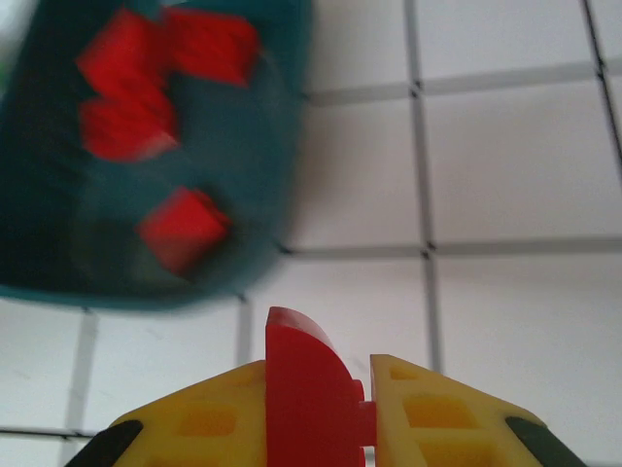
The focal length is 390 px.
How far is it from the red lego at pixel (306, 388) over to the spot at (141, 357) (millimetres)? Roughly 187mm.
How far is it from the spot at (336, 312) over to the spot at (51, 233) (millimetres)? Roughly 173mm.
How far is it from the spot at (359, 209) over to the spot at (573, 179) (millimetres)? Roughly 112mm.
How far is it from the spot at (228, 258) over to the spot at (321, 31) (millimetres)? Roughly 163mm.
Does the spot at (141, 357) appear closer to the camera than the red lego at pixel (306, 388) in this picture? No.
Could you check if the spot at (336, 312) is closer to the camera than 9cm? No.
